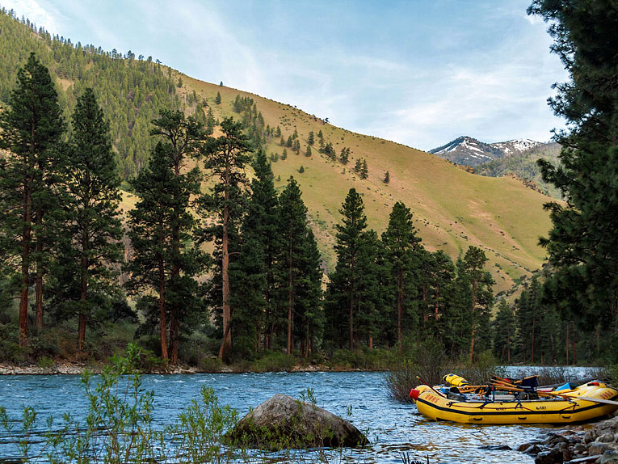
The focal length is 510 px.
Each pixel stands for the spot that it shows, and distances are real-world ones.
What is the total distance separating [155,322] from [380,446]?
97.1 feet

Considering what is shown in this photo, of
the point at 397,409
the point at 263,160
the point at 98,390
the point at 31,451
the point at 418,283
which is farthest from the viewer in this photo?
the point at 418,283

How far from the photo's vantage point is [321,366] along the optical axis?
159ft

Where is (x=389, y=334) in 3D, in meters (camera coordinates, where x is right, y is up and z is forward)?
(10.43, -13.25, 66.36)

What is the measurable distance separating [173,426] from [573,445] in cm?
963

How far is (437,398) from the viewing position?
17704mm

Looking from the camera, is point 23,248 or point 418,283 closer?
point 23,248

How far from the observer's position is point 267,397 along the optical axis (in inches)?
832

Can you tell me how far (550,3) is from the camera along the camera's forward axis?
34.2ft

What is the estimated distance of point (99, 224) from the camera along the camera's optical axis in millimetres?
34559

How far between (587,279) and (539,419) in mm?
5580

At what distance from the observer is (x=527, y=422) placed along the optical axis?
1647cm

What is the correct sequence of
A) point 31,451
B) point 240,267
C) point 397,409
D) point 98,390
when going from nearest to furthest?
point 98,390 < point 31,451 < point 397,409 < point 240,267

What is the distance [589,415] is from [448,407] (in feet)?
13.7

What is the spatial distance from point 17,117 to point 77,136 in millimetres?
4130

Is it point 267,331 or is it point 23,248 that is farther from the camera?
point 267,331

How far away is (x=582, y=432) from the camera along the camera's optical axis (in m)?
14.1

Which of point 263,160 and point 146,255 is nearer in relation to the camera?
point 146,255

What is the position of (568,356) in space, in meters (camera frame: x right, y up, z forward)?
(39.25, -18.94, 78.70)

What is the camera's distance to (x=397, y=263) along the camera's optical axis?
6131 centimetres

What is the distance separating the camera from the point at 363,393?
86.7ft

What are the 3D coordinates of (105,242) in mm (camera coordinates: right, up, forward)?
(-14416, -773, 35518)

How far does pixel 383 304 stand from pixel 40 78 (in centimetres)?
4133
